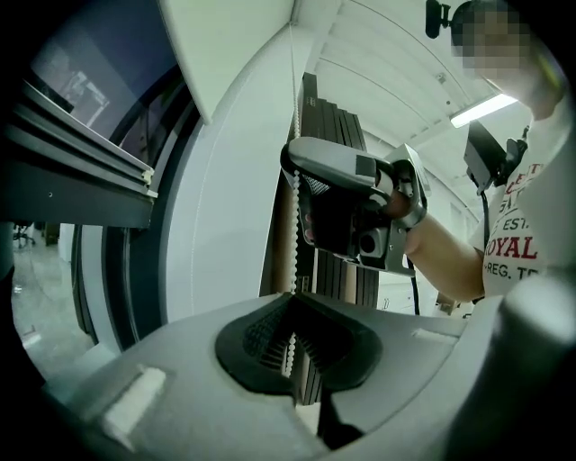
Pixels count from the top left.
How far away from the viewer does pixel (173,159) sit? 24.7 centimetres
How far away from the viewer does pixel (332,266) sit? 50.9 centimetres
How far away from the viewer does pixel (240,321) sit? 6.3 centimetres
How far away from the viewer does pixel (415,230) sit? 12.2 centimetres
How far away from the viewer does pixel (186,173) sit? 28.1 centimetres
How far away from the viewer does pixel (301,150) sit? 9.6 centimetres
